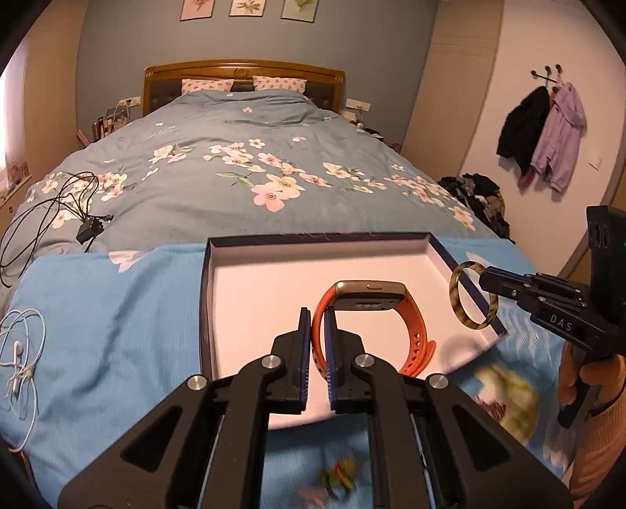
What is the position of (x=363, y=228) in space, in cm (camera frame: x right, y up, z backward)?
(10.1, 5.2, -49.6)

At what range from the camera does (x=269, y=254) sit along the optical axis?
0.26 metres

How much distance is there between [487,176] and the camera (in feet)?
4.67

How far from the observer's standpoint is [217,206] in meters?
0.42

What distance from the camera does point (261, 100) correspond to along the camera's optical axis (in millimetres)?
1470

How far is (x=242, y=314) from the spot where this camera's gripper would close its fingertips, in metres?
0.10

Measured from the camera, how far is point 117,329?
0.509 feet

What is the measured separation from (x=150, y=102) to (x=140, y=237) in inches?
79.62

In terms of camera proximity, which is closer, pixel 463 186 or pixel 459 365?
pixel 459 365

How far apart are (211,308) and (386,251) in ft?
0.74

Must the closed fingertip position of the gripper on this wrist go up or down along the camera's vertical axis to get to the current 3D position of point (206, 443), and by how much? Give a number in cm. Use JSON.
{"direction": "down", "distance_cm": 1.8}

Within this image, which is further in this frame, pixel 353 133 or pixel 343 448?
pixel 353 133

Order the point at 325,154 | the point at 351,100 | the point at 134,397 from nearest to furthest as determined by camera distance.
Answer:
1. the point at 134,397
2. the point at 325,154
3. the point at 351,100

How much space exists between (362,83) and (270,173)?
2.03 m

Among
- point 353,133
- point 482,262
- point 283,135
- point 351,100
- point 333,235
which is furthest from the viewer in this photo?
point 351,100

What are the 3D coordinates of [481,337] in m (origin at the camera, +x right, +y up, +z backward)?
(0.201, -0.103, -0.228)

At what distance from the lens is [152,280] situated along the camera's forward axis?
208 millimetres

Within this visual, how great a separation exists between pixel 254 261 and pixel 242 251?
1.8 cm

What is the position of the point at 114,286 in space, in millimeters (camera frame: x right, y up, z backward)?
(-213, -35, -186)

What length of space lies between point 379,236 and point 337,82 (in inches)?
83.01

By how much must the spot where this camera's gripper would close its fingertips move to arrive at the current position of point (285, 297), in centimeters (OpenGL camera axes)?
(-2.9, -0.9, -10.2)

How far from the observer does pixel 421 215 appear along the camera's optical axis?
2.015 feet

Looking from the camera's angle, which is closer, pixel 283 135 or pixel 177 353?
pixel 177 353

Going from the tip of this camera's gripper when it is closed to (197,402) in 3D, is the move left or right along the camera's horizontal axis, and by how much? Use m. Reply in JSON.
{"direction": "left", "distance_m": 0.032}

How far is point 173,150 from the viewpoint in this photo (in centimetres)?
60.7

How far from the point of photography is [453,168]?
1.76 metres

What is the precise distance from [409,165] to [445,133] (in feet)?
4.04
